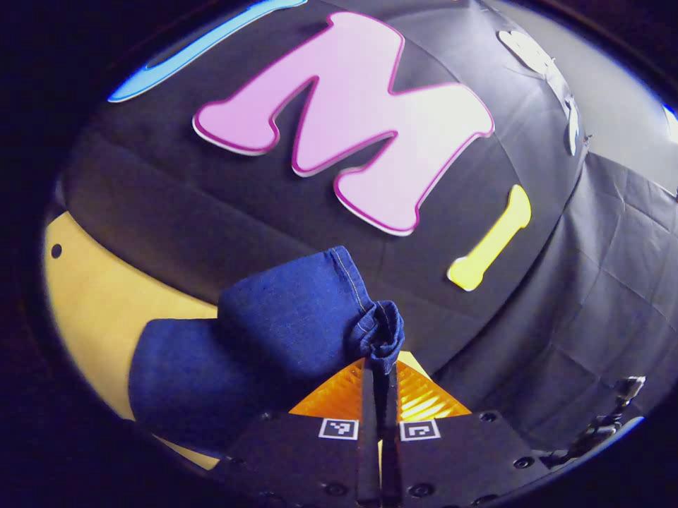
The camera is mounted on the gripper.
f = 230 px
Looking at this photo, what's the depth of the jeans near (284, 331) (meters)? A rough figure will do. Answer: 0.13 m or so.
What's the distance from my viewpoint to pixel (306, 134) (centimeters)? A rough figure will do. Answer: Somewhere near 24 cm.
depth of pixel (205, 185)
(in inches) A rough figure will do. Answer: Its depth is about 9 in.
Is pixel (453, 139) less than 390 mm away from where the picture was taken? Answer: Yes
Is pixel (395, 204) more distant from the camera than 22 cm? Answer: Yes
